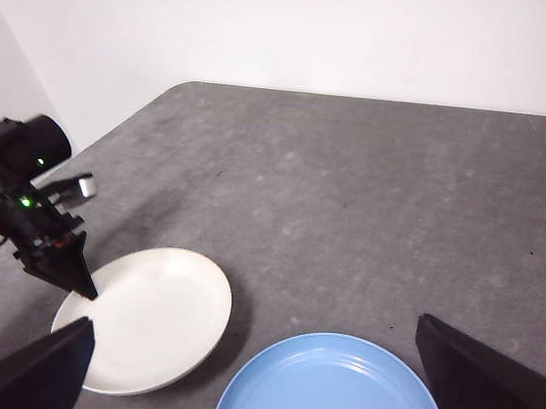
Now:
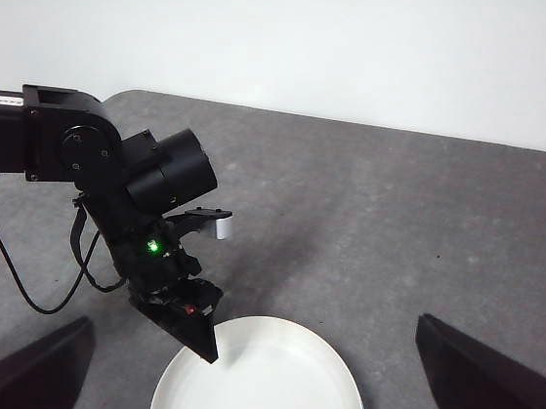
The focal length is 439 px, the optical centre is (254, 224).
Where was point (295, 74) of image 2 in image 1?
[359, 54]
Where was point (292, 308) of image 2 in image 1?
[358, 311]
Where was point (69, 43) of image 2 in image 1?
[127, 38]
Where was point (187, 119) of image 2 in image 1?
[242, 109]
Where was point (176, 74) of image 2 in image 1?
[232, 63]
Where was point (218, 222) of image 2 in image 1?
moved
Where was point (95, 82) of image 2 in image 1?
[152, 76]
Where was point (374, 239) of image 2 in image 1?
[453, 233]
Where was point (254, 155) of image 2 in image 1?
[314, 143]
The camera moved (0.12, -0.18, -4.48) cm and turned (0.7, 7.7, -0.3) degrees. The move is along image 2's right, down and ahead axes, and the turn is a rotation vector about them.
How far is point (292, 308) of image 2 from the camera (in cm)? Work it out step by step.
In image 1: (358, 311)
Lens distortion: small
With the camera's turn undone = (358, 311) rotated by (-0.7, -7.7, 0.3) degrees = (297, 315)
Disparity in y = 315 - 308 = 7 px, too small to triangulate
Depth ~ 54.1 cm
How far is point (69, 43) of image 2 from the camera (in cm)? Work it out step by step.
In image 1: (127, 38)
Lens distortion: small
With the camera's turn undone = (127, 38) rotated by (-0.7, -7.7, 0.3) degrees = (62, 34)
Disparity in y = 34 - 43 = -9 px, too small to triangulate
Depth ~ 104.7 cm
